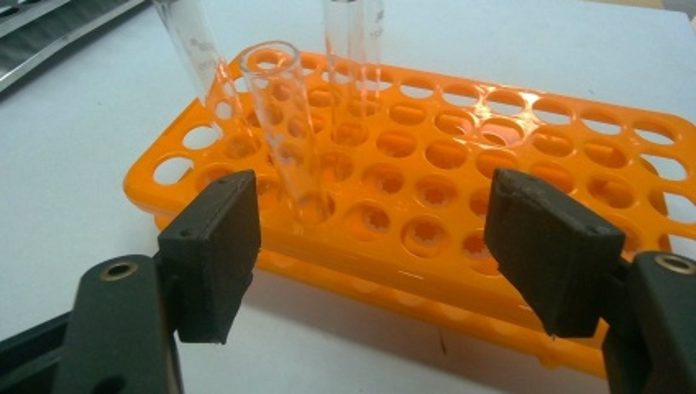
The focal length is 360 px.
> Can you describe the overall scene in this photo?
An orange plastic rack with many round holes sits on a pale surface, holding three clear tubes toward its left side. Two black gripper fingers reach in from the bottom of the view, and part of a metallic object shows in the top left corner.
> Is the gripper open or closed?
It is open.
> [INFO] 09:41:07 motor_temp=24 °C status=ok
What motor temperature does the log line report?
The log line reports a motor temperature of 24 °C.
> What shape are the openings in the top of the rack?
Round.
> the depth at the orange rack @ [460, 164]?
160 millimetres
